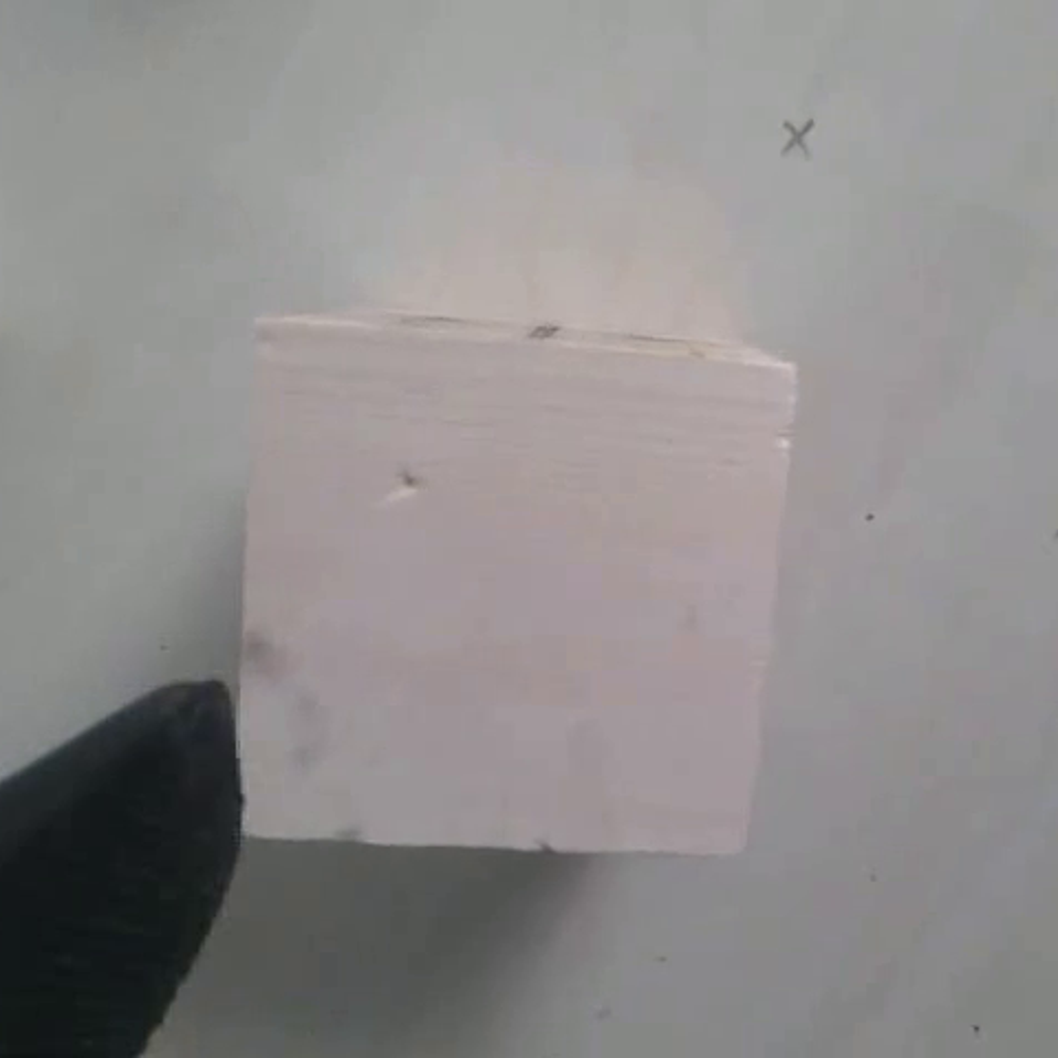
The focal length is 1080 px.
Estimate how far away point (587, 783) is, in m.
0.168
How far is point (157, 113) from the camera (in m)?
0.225
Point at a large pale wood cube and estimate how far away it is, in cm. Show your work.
Location: (512, 527)
Endpoints: (248, 570), (771, 607)
Apparent size = √((771 - 248)² + (607 - 570)²) = 524 px
Real size ≈ 7.8 cm
Distance from the camera = focal length · real size / apparent size = 1080 · 7.8 / 524 = 16.1 cm
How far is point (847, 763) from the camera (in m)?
0.255
